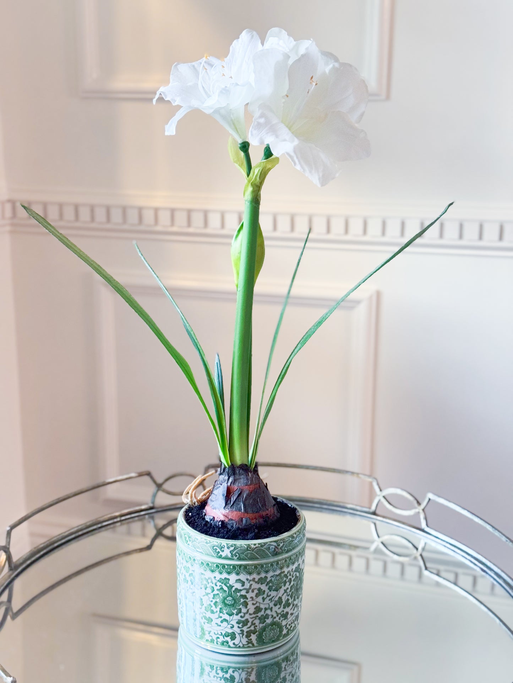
In the real world, how wide is the white amaryllis flower at pixel (307, 107)? Answer in m. A rough figure will do. Digits only.

0.15

Guess how far the planter rim at pixel (247, 540) is from the lens. Answer in m. A rough figure will do. Digits only.

1.07

Would the ceramic planter at pixel (239, 589) go between two walls 0.2 m apart? Reply YES or NO.

YES.

How far does the thick green stalk extend at its longest? Answer in m. A rough figure will do. Digits only.

0.28

The green leaf at pixel (132, 304) — real length? Answer in m. A rough figure will do. Digits only.

0.32

